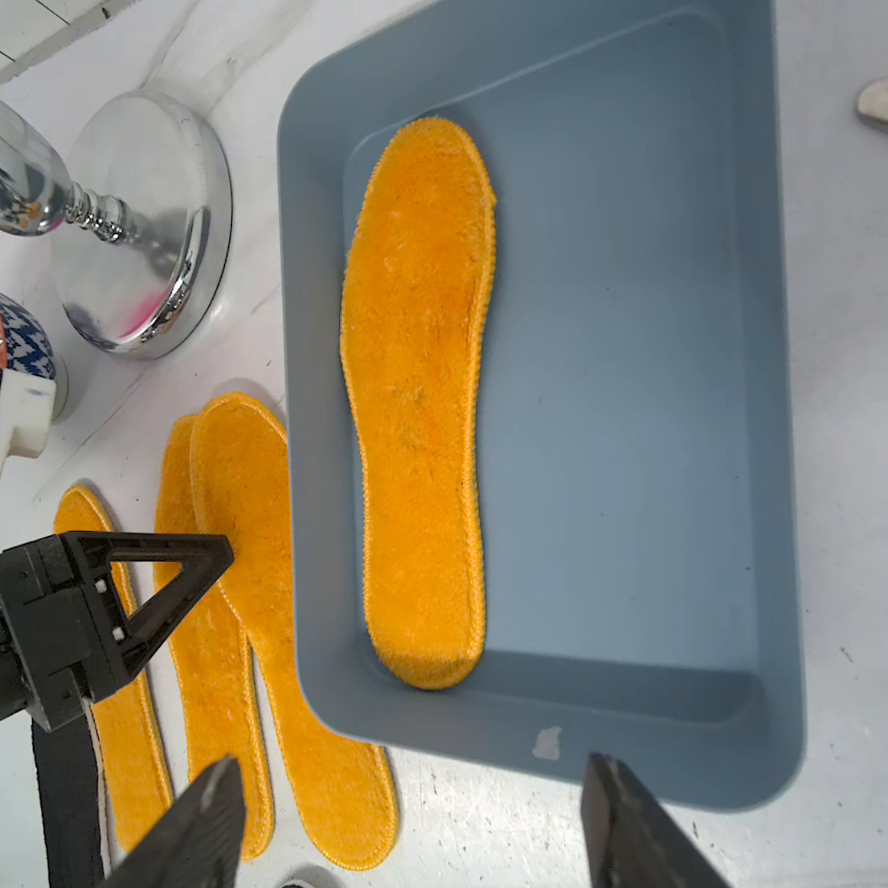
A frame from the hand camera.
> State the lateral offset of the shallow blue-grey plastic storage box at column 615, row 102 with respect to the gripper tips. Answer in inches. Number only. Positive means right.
3.0
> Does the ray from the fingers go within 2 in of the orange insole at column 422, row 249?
No
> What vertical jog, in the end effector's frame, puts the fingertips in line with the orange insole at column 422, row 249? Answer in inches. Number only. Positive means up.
2.6
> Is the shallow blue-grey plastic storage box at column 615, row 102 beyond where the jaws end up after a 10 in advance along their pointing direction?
No
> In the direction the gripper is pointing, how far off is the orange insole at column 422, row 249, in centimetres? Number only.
19.3
